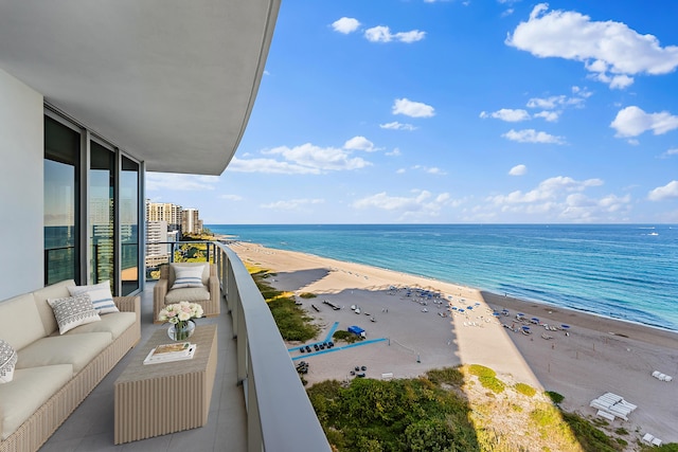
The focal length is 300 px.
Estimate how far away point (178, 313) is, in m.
2.367
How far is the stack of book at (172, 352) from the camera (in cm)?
207.8
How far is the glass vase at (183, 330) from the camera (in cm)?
239.3
